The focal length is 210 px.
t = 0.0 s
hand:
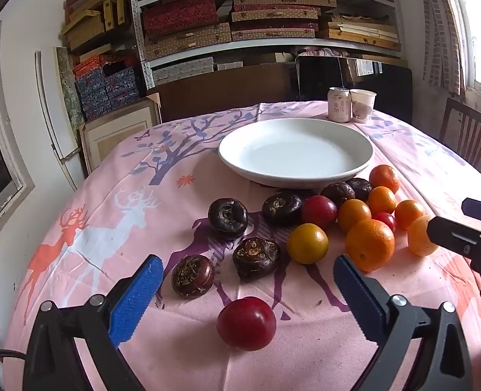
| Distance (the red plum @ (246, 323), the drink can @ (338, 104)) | 52.7 cm. |
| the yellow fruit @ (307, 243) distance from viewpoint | 16.4 cm. |
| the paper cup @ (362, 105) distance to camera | 43.1 cm. |
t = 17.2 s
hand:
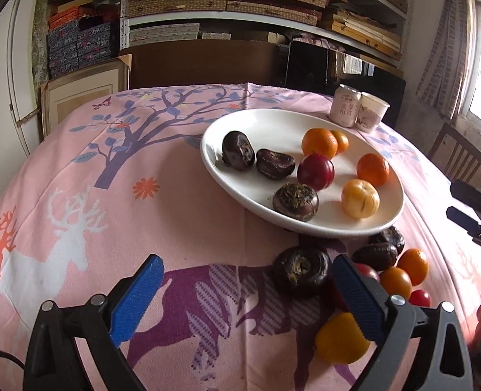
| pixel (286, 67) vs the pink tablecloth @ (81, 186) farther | Pixel (286, 67). |
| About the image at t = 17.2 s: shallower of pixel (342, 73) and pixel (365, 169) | Pixel (365, 169). |
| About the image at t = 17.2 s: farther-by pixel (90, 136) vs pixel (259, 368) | 18.9 cm. |
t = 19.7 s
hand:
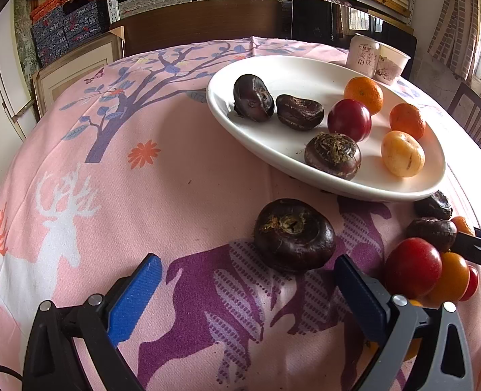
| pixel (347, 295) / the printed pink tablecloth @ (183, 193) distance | 12.2 cm. |
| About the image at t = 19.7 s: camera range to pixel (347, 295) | 8.7 cm. |
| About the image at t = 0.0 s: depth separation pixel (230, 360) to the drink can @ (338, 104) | 33.7 cm. |
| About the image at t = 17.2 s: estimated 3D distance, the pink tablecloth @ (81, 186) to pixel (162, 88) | 40.1 cm. |
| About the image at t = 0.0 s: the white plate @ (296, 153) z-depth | 35.0 cm. |
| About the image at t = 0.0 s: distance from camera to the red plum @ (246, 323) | 10.7 cm. |
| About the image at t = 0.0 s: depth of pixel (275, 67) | 108.5 cm. |
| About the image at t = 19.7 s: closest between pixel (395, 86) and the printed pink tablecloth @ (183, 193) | The printed pink tablecloth @ (183, 193). |
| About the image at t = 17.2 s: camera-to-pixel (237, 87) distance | 50.3 cm. |
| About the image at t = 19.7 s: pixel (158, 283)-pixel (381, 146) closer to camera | Pixel (158, 283). |
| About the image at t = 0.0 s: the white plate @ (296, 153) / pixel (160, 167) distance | 26.3 cm. |
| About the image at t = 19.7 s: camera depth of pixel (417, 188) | 11.9 cm. |
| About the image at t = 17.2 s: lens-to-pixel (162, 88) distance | 48.4 cm. |
